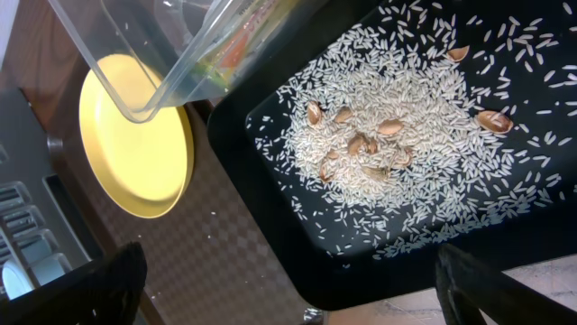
Suppose the planner mirrors the frame horizontally. Which side, left or right, holds the black tray at x=529, y=239? Left.
In a horizontally flipped, selfie-style version of this photo, is the round glossy yellow plate at x=141, y=153 on the right or left? Right.
Would the centre of the photo get closer to the round glossy yellow plate at x=141, y=153 if the round glossy yellow plate at x=141, y=153 were nudged slightly rightward? Yes.
